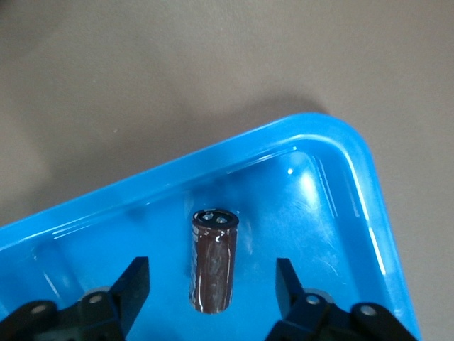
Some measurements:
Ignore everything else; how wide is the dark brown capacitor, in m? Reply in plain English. I'd say 0.027 m.
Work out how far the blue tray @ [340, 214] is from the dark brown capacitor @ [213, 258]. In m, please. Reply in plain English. It's about 0.087 m.
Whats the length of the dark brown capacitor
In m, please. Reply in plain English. That's around 0.067 m.
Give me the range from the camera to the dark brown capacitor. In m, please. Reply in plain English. That's 0.165 m.
